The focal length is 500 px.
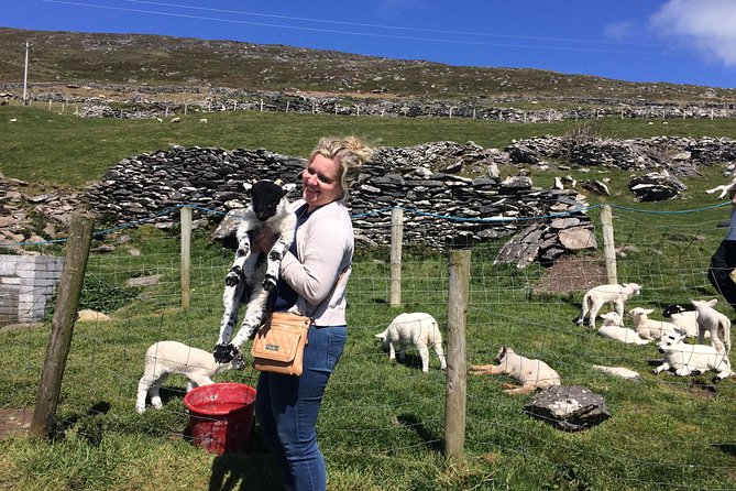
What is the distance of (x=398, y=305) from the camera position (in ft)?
32.3

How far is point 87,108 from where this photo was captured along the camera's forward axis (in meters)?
37.7

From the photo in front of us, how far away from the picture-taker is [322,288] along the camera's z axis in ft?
8.63

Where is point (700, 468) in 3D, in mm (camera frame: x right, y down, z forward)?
(2751, 1845, 4113)

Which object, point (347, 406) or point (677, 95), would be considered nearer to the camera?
point (347, 406)

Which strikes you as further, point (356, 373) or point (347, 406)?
point (356, 373)

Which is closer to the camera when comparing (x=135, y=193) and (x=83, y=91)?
(x=135, y=193)

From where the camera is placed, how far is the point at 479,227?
1458 centimetres

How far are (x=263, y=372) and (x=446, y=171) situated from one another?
58.5 feet

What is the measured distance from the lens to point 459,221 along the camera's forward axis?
14.5 meters

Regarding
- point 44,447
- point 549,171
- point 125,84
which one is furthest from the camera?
point 125,84

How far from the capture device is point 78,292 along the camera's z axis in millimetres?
4242

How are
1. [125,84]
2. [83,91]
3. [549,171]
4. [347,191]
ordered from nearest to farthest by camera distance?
[347,191] → [549,171] → [83,91] → [125,84]

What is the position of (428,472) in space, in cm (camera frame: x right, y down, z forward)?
(47, 176, 385)

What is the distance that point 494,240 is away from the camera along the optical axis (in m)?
14.1

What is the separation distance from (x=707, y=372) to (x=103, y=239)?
1538cm

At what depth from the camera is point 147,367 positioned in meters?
5.13

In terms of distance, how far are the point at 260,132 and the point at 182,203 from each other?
11.3 meters

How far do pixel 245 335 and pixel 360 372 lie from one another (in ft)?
12.1

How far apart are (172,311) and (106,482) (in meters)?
6.19

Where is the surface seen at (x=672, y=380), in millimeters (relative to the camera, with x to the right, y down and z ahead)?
(3928, 1737, 6402)

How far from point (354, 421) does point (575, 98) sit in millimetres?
58431

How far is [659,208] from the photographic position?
17.5 meters
